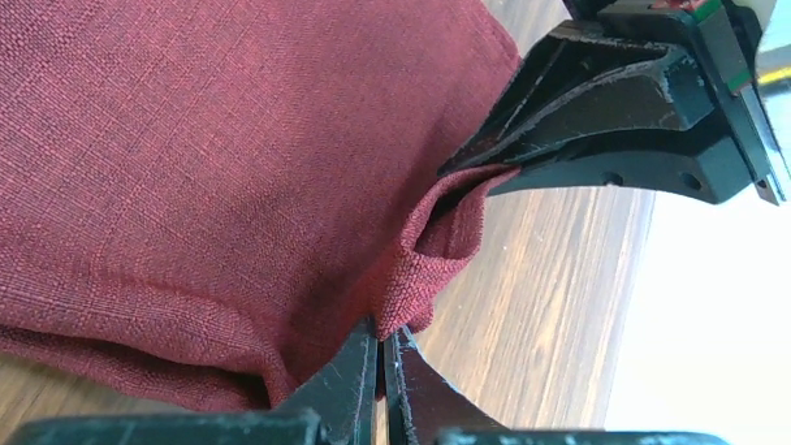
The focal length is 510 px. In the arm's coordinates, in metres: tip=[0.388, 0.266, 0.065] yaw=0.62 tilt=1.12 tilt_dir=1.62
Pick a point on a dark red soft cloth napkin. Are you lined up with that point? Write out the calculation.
Dark red soft cloth napkin: pixel (206, 135)
Where the gripper would land if it went straight down: (278, 316)
Gap right in the picture ≈ -0.028 m
Gap up in the picture ≈ 0.059 m
Picture right, in the arm's axes = (cos(yaw), sin(yaw)) = (cos(0.62), sin(0.62)) = (0.814, 0.581)
Picture up, in the arm's axes = (-sin(yaw), cos(yaw)) = (-0.581, 0.814)
Move = gap right × picture right + gap up × picture up = -0.028 × (0.814, 0.581) + 0.059 × (-0.581, 0.814) = (-0.057, 0.032) m
Goal = tip + move = (0.388, 0.266) + (-0.057, 0.032) = (0.331, 0.298) m
Length of the move = √((-0.057)² + 0.032²) = 0.065 m
Lined up (within 0.02 m)? 0.065 ≥ 0.02, so no
